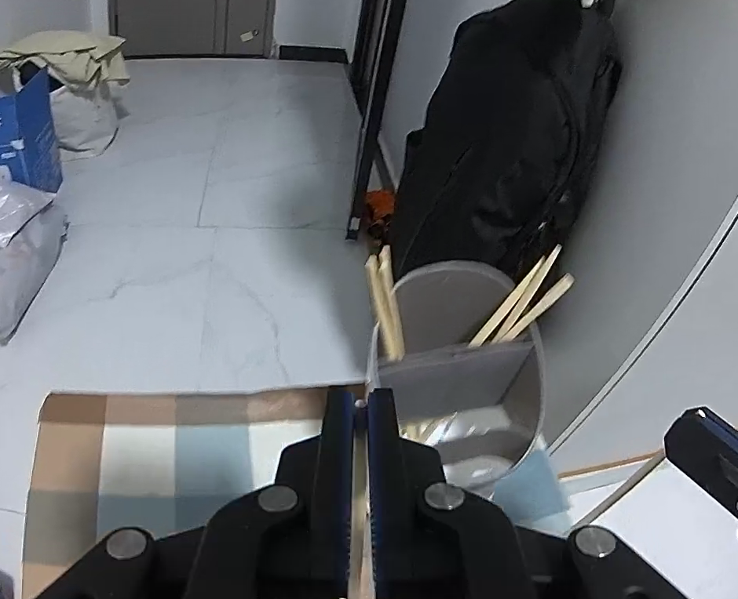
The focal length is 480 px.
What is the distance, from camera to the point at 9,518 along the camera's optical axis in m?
0.569

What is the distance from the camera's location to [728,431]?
12.2 cm

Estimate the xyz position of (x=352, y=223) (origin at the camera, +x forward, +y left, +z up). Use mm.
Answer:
(1152, 40, 183)

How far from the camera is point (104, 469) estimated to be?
31.8cm

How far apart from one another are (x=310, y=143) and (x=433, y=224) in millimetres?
1102

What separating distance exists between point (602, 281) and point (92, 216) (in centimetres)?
118.7

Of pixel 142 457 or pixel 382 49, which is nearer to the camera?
pixel 142 457

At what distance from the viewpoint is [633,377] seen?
49.0cm

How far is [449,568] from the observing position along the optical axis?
65mm

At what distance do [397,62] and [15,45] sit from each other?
1.182 m

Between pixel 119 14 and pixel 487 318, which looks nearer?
pixel 487 318

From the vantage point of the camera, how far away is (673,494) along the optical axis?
2.729 ft

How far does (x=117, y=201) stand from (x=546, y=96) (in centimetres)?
115.8

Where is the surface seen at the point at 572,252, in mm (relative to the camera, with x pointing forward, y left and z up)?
(552, -249, 56)

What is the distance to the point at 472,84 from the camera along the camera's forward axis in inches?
19.28

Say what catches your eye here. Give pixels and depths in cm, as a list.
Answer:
- floor (216, 238): 114.1 cm
- chopsticks (522, 301): 29.1 cm
- smooth grey plastic holder (459, 372): 28.7 cm
- soft woven checked cloth (169, 458): 33.9 cm

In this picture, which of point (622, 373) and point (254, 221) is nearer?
point (622, 373)

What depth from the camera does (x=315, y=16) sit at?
2.042 meters
